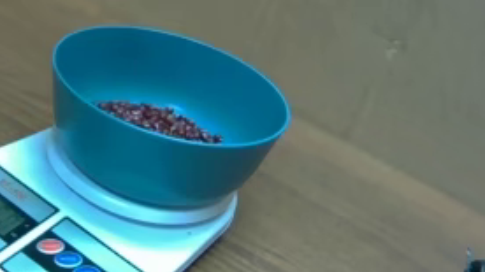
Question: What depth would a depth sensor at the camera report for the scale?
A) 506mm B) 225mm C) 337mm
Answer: C

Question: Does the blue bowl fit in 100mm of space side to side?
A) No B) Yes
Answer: A

